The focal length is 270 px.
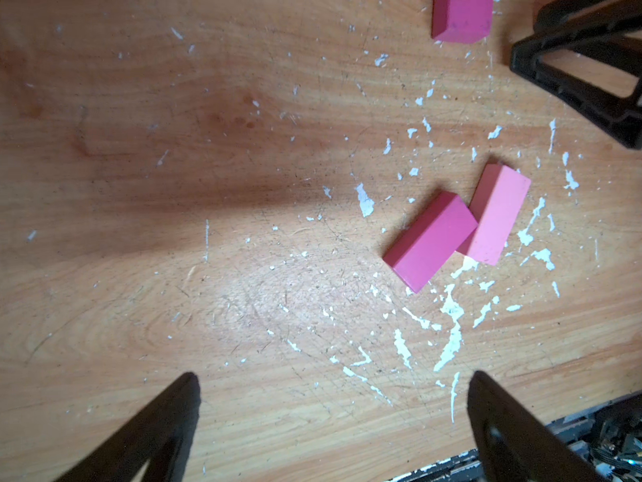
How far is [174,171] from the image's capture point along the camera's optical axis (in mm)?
136

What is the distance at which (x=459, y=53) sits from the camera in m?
0.153

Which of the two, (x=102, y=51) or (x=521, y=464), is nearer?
(x=521, y=464)

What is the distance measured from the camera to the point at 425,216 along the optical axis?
6.76 inches

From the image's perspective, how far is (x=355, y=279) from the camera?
0.581 ft

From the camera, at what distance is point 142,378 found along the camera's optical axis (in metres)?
0.160

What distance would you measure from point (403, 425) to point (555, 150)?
23.3cm

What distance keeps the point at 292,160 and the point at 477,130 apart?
123 mm

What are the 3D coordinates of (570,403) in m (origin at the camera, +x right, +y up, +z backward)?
(0.266, -0.161, -0.278)

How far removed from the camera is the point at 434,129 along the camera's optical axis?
16.2 cm

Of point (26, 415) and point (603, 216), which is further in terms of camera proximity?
point (603, 216)

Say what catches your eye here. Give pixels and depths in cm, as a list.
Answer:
- light pink block [496, 214]: 17.3 cm

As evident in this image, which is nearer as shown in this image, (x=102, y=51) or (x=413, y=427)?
(x=102, y=51)

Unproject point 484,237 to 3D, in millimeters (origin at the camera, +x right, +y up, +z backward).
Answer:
(110, 2, -176)

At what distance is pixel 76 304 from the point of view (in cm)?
14.2

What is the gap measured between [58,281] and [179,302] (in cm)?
5.4

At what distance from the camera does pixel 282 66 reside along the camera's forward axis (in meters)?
0.135

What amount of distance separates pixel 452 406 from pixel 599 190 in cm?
21.0
